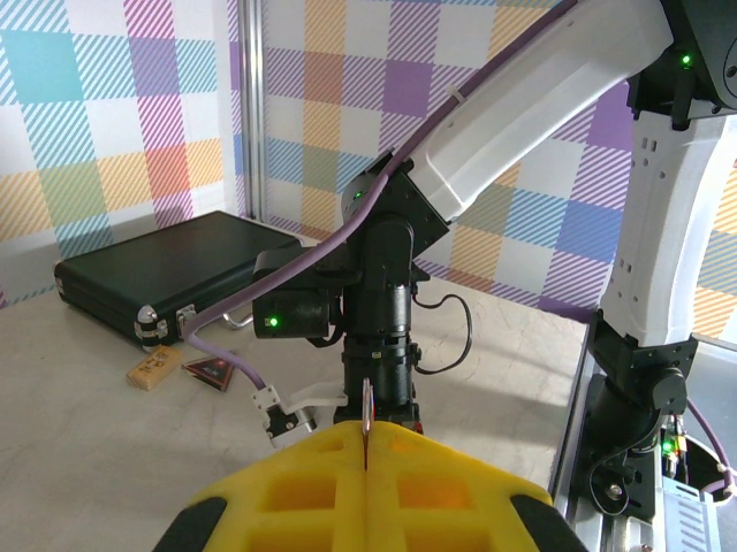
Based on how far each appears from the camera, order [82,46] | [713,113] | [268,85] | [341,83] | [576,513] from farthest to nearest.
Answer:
[268,85], [341,83], [82,46], [576,513], [713,113]

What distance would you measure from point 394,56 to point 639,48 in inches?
22.49

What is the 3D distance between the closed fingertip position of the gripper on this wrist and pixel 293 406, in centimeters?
28.5

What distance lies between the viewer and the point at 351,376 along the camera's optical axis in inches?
14.03

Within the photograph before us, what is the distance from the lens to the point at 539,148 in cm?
71.8

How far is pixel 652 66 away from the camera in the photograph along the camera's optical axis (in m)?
0.303

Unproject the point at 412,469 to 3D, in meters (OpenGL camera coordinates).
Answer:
(0.008, -0.031, -0.072)

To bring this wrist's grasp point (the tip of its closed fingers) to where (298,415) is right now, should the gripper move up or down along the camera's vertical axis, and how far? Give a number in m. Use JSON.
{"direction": "down", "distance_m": 0.076}

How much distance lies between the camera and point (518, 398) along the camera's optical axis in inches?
21.12

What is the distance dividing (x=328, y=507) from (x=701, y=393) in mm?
670

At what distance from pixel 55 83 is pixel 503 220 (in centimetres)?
71.7

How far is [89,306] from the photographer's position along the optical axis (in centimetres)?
58.3

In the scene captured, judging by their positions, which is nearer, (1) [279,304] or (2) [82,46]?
(1) [279,304]

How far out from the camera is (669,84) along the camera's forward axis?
0.304m

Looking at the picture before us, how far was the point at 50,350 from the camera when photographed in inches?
21.38

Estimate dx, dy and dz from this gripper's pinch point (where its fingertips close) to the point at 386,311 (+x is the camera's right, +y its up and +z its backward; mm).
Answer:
(17, 10, -248)

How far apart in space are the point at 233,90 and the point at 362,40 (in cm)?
28.9

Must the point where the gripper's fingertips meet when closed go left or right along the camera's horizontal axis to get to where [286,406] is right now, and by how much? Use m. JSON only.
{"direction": "left", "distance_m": 0.062}

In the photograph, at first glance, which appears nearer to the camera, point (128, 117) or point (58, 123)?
point (58, 123)

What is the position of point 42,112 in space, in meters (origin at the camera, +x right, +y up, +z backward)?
(-0.444, 0.230, -0.621)

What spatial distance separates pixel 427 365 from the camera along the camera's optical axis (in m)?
0.580

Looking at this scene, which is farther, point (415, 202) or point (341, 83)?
point (341, 83)

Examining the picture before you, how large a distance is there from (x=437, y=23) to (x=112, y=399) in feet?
2.333

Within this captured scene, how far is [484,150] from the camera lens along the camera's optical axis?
0.300 m

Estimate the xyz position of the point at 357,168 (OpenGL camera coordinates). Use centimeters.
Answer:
(-0.9, 21.8, -90.1)

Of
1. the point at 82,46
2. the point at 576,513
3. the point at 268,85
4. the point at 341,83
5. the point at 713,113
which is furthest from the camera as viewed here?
the point at 268,85

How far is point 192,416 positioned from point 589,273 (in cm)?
63.8
